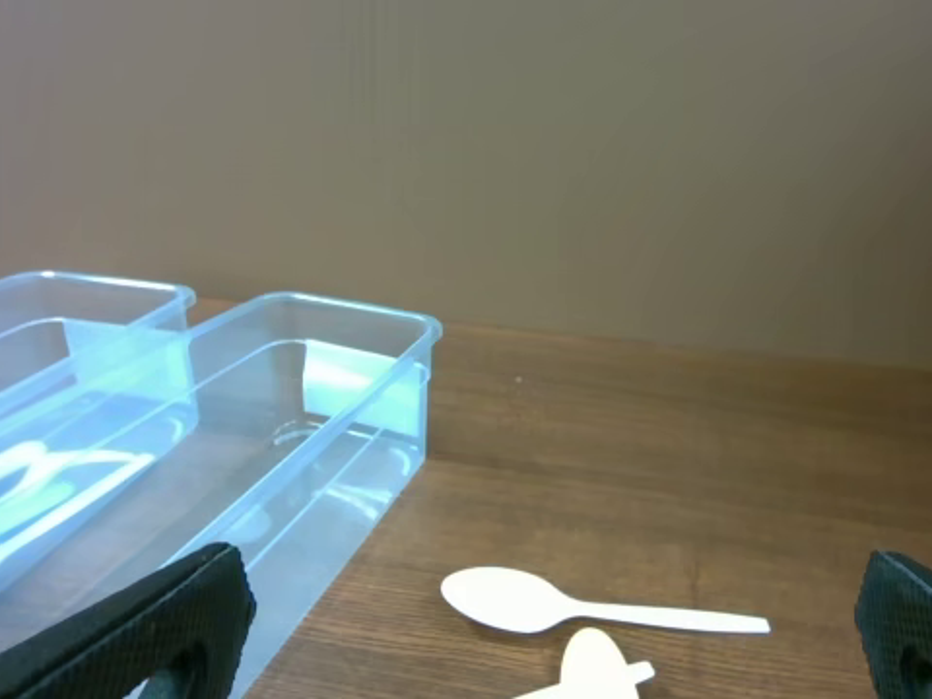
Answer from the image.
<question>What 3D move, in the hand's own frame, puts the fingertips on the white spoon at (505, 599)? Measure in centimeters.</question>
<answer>In the end effector's own frame, reaching the white spoon at (505, 599) takes a move of 2.5 cm to the left, 17.1 cm down and 15.9 cm forward.</answer>
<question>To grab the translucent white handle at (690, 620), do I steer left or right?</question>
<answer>My answer: right.</answer>
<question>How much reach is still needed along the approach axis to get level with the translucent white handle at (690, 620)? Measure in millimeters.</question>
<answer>Still 163 mm.</answer>
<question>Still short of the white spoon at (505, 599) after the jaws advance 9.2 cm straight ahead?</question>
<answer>yes</answer>
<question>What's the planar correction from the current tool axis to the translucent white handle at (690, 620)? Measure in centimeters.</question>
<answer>To line the gripper up with the translucent white handle at (690, 620) in its own frame, it should move 6.9 cm to the right and 19.0 cm down.</answer>
